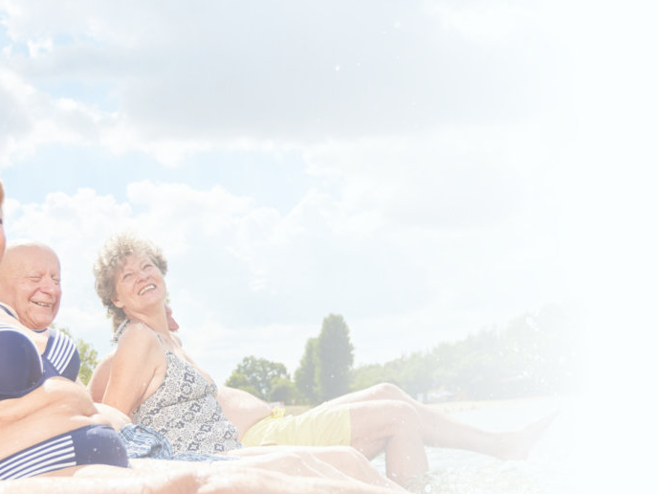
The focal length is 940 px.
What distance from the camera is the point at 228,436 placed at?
5.07m

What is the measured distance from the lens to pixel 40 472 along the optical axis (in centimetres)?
303

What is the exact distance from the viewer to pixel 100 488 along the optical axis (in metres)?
2.63

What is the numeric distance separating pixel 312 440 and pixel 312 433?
0.16 feet

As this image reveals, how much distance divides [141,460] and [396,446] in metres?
2.77

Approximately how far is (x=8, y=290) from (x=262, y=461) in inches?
62.1

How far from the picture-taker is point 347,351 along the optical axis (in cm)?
6175

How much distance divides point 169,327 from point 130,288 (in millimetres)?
442

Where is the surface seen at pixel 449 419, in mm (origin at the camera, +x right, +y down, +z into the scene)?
(848, 1217, 6536)

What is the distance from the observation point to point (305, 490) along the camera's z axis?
2732 millimetres

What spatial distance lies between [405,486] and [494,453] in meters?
1.06

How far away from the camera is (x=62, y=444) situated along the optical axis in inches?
123

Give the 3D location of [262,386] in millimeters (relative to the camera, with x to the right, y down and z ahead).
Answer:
(-3971, 8586, 58637)

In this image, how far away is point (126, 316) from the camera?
17.2ft

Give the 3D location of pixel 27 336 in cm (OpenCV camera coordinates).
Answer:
(-96, 30, 321)

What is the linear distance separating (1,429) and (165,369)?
1876 mm

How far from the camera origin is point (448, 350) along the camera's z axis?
50.5 ft

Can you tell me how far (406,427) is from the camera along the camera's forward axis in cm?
615
